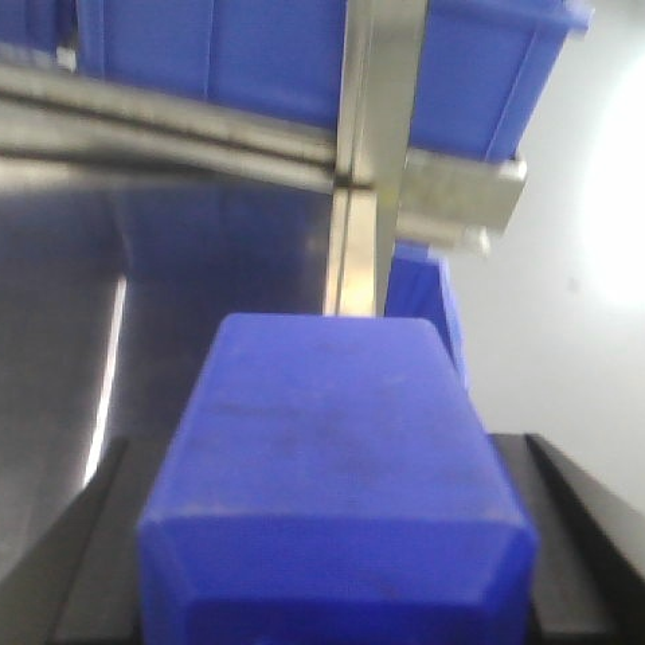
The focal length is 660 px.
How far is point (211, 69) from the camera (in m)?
0.65
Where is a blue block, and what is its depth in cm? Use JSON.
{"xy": [333, 503], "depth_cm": 7.1}
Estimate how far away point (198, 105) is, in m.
0.65
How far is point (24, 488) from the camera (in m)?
0.35
